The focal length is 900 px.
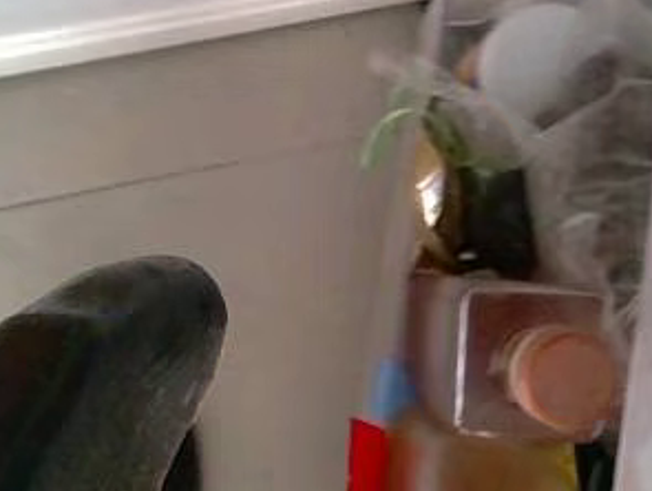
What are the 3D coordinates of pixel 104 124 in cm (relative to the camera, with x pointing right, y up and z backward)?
(-14.6, 8.1, -60.3)

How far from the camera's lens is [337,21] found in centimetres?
60.6

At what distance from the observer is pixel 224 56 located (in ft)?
1.979

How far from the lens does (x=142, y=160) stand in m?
0.607

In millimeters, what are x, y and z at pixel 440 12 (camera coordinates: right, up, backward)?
(73, 149, -553)

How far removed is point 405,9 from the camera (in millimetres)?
602

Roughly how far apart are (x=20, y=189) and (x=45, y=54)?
0.304 feet

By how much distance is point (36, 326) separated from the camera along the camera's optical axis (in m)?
0.078

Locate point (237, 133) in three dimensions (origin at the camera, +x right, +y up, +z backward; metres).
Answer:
(-0.059, 0.077, -0.608)

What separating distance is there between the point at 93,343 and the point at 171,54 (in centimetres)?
55.0

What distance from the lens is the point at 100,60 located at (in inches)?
23.60

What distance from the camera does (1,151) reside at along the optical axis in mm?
600

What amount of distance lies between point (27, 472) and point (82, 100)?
0.564m

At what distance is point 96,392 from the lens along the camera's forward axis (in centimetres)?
7.5

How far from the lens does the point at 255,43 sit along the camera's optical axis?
604 mm
